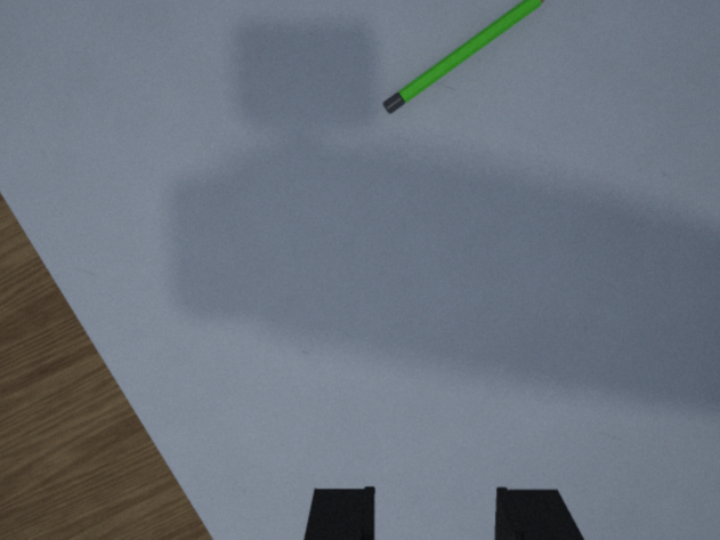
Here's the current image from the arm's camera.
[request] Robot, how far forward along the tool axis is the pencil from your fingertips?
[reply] About 0.256m.
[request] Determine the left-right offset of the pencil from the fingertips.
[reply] Right: 0.037m.
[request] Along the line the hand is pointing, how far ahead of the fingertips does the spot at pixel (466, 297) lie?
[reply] About 0.264m.
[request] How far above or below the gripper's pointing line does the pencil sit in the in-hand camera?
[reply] Up: 0.132m.
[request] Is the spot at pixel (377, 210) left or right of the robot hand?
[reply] Left.
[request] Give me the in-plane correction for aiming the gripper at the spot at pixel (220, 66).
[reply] Left: 0.104m, up: 0.125m.
